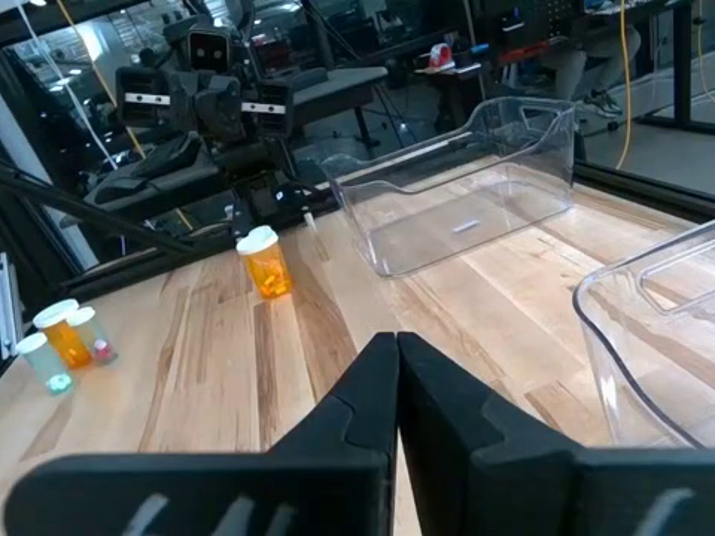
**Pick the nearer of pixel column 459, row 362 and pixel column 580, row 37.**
pixel column 459, row 362

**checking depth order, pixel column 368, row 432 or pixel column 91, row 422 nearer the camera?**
pixel column 368, row 432

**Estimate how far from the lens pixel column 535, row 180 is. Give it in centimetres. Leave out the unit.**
49.5

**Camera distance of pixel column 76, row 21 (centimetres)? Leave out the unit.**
334.2

